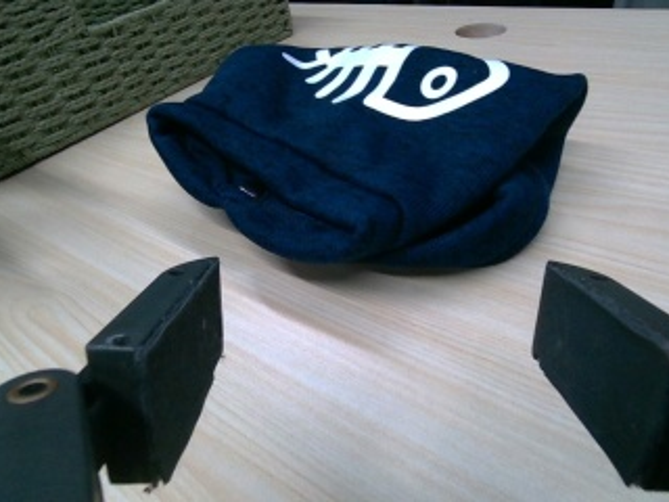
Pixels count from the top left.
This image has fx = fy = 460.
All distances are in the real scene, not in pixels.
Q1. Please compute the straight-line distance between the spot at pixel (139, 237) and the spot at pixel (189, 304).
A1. I get 0.204 m.

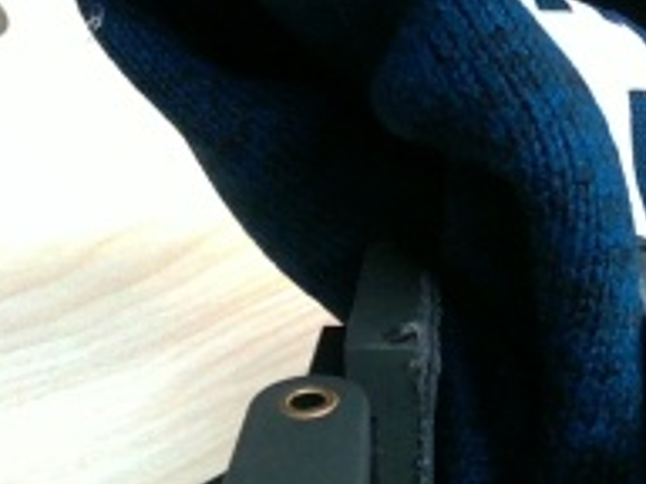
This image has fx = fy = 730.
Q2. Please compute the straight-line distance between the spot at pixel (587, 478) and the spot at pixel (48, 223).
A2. I get 0.288 m.

